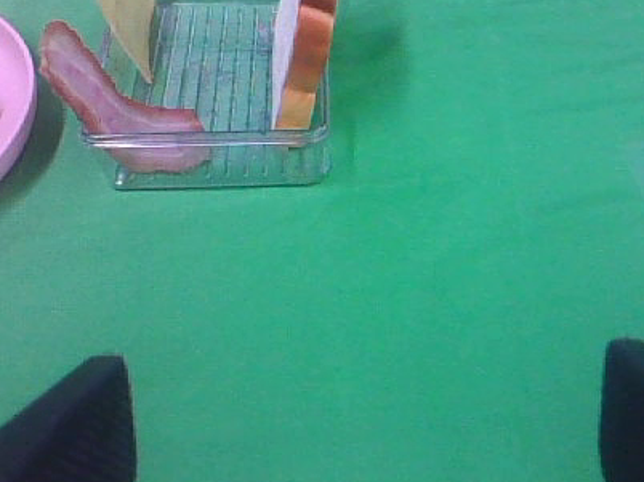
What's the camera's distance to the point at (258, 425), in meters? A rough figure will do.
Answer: 0.38 meters
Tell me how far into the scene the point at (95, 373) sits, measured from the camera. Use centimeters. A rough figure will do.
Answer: 11 centimeters
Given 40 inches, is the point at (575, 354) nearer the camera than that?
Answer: yep
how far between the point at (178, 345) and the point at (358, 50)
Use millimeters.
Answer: 242 millimeters
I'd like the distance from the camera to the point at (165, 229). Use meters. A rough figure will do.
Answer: 0.45 meters
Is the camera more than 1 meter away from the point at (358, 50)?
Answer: nope
